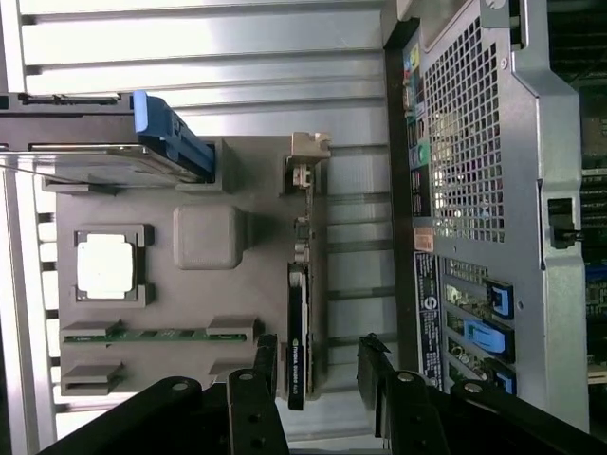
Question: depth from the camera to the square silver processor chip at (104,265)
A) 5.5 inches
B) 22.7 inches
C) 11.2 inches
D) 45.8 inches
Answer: C)

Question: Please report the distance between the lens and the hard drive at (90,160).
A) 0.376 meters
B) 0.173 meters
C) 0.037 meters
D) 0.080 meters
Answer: B)

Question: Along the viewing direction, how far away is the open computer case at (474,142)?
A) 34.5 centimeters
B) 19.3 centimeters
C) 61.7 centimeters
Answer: B)

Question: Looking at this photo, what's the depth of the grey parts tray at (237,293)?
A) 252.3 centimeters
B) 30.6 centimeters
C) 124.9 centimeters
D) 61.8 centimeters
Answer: B)

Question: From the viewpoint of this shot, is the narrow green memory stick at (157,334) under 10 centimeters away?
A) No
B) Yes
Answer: A)

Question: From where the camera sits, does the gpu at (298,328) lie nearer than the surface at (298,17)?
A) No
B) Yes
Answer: B)

